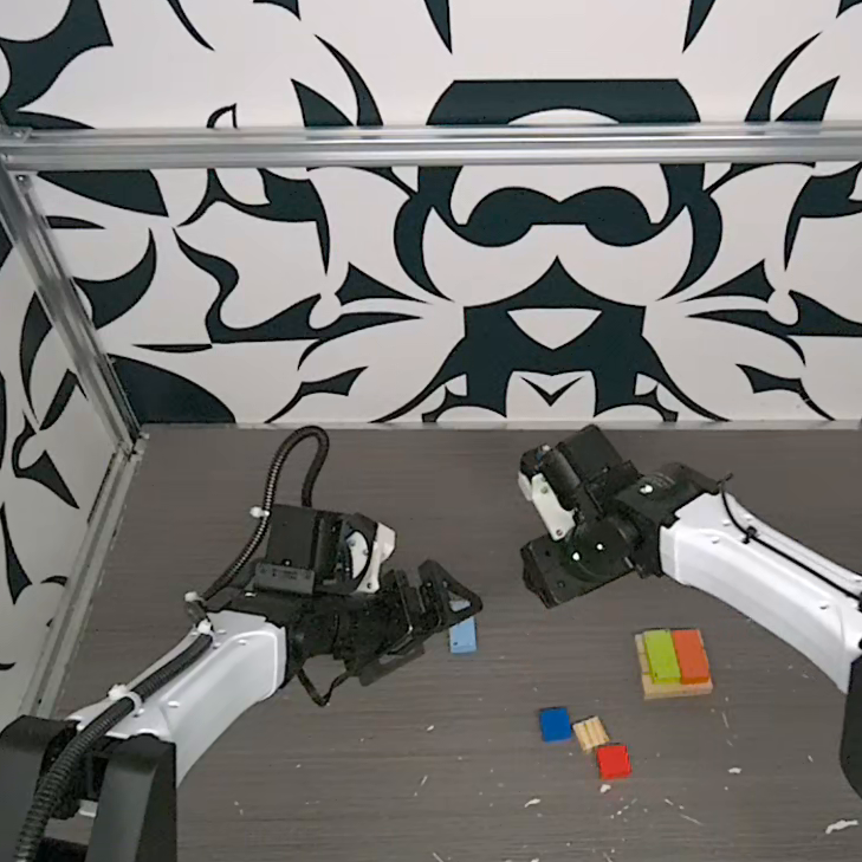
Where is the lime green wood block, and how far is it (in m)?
(659, 643), 0.992 m
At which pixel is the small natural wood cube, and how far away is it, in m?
(591, 732), 0.935 m
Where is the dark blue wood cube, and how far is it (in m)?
(556, 725), 0.943 m
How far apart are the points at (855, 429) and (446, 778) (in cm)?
76.1
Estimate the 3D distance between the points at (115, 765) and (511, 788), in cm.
51.4
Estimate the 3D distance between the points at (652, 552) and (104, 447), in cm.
90.8
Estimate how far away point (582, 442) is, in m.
0.750
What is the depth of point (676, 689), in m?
0.968
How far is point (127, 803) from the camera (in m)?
0.458
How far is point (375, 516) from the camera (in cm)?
88.1
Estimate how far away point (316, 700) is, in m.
0.751
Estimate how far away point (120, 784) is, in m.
0.461
